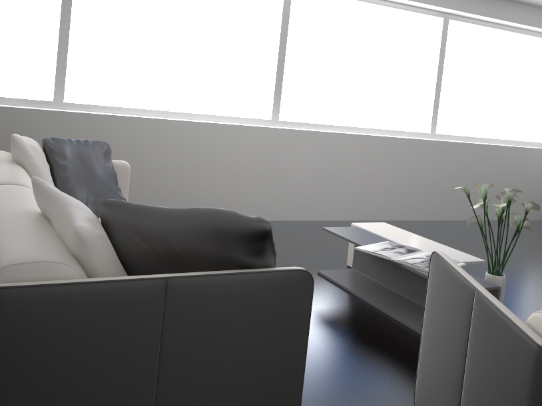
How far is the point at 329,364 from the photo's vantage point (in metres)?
2.71

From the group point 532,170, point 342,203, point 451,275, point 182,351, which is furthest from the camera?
point 532,170

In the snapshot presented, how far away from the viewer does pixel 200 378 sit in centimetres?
168

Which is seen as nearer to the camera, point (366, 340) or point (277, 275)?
point (277, 275)

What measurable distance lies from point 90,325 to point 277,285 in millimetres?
523

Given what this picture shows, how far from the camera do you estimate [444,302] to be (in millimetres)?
2006

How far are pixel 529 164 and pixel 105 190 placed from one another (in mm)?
5280

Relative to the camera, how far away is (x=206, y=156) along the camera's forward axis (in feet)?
16.9

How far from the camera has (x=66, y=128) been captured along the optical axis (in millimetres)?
4600

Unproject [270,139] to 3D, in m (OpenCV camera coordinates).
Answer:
(0.00, -0.58, 5.36)

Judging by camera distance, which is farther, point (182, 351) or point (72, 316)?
point (182, 351)

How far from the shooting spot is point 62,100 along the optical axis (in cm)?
473

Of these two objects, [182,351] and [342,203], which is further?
[342,203]

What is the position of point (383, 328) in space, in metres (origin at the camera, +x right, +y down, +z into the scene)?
(0.60, 0.66, 3.19)

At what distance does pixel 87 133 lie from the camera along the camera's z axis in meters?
4.68

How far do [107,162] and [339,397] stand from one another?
6.38 feet

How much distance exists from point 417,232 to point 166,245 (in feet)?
14.1

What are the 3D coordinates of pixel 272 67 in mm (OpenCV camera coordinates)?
(15, -1301, 5540)

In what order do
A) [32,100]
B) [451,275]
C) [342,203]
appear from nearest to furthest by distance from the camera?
[451,275], [32,100], [342,203]

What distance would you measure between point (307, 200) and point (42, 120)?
97.6 inches

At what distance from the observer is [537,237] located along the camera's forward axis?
601 centimetres

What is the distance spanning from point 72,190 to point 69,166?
0.47 ft

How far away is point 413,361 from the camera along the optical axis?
111 inches
